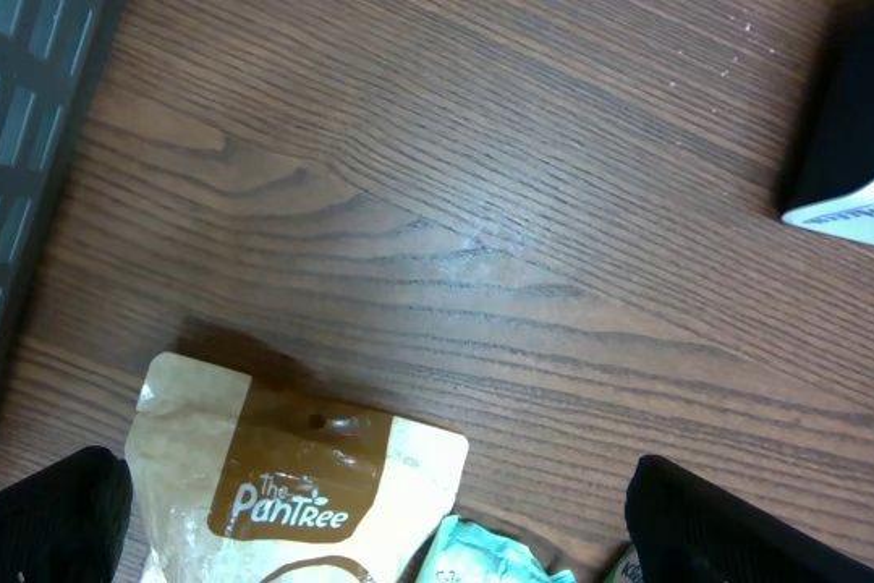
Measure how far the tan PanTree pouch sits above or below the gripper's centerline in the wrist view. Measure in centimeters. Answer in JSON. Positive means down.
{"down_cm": 10.2}
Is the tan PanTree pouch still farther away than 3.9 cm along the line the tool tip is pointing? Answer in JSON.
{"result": true}
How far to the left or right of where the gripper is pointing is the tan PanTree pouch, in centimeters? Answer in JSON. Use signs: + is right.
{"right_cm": -3.2}
